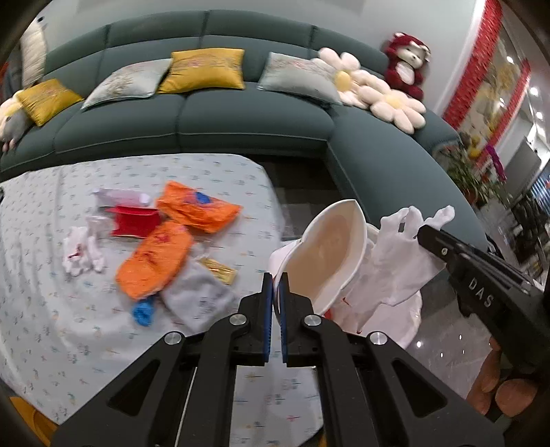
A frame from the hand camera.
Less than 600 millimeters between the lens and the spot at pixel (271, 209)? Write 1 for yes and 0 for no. 1
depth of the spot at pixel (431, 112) The camera is 1095 millimeters from the spot at pixel (431, 112).
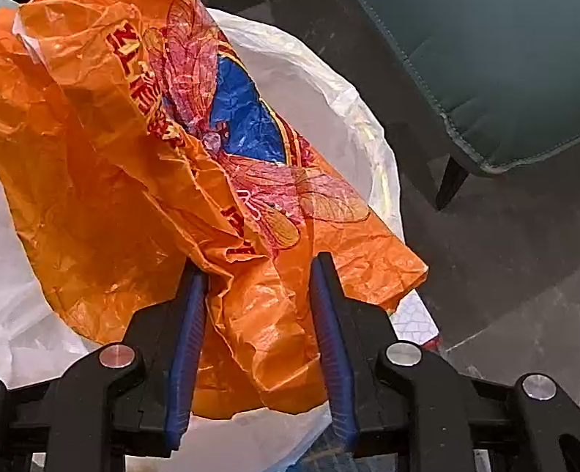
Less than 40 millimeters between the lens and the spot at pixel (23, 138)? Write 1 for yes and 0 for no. 0
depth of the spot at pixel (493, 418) The camera is 71 millimeters from the spot at pixel (493, 418).
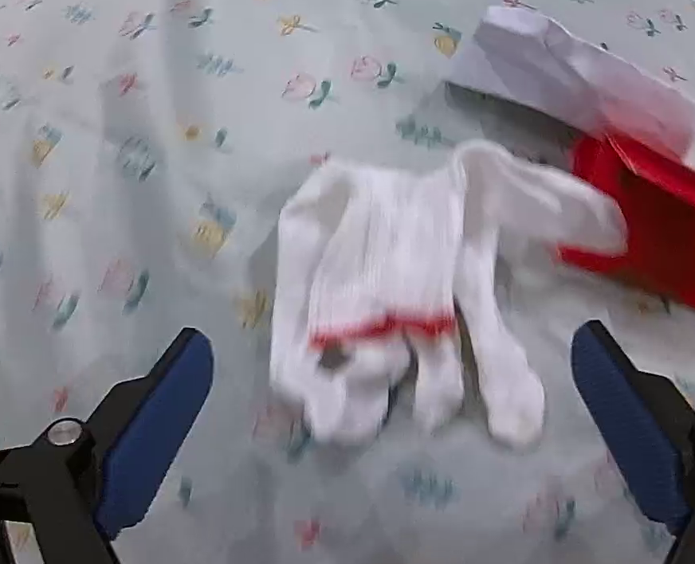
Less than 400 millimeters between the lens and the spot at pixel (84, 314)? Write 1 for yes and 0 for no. 1
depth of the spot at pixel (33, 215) The camera is 176 millimeters from the spot at pixel (33, 215).
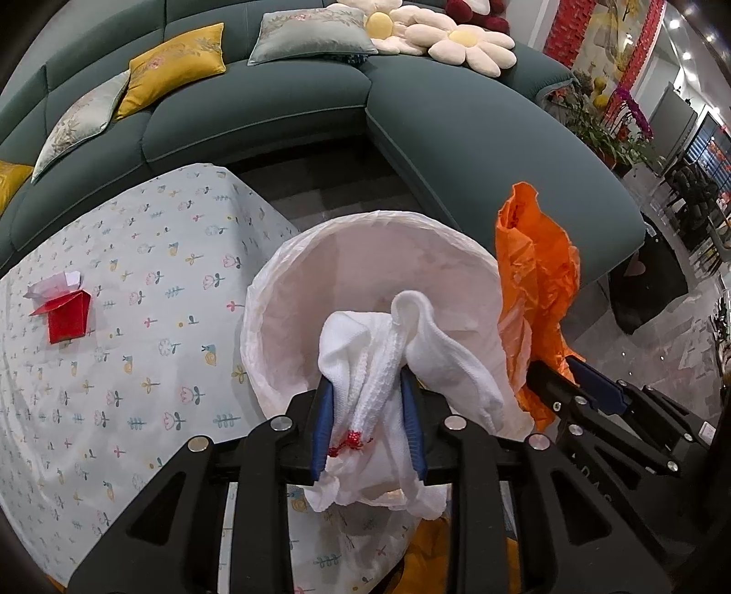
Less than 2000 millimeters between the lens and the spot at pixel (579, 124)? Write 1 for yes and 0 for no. 1
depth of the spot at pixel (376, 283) The camera is 347 millimeters from the spot at pixel (376, 283).
